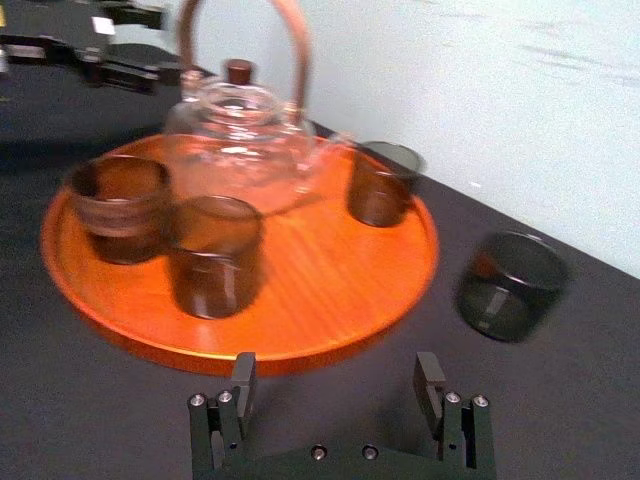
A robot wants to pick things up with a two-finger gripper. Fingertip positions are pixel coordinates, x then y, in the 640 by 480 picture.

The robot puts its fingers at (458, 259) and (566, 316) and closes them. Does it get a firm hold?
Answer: Yes

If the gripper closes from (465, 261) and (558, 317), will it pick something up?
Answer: Yes

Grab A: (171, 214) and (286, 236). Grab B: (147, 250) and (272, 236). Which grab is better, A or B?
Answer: B

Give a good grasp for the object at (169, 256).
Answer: [[147, 257], [277, 250]]

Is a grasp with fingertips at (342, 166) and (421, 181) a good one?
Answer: Yes

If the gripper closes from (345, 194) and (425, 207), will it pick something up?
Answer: No

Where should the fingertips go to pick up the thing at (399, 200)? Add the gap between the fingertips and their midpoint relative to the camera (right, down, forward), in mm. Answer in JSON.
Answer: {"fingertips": [[346, 167], [420, 200]], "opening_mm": 82, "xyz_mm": [58, -61, 384]}

